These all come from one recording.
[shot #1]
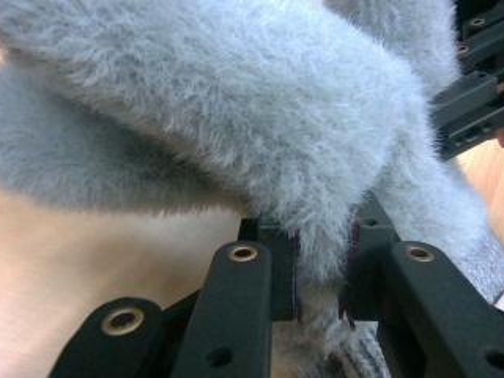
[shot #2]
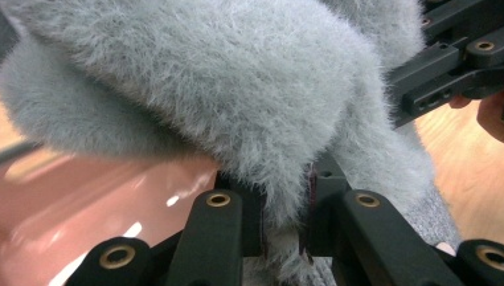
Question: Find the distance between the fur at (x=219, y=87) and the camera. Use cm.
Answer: 8.7cm

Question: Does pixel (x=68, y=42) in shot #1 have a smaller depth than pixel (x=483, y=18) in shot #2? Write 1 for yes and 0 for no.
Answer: 1

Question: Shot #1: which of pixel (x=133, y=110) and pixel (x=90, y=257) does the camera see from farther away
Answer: pixel (x=90, y=257)

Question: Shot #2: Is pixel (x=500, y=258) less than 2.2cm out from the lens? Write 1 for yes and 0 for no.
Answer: 0

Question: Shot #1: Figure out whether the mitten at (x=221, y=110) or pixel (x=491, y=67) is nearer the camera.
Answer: the mitten at (x=221, y=110)

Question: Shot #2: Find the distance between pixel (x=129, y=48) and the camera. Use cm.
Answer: 8.5cm

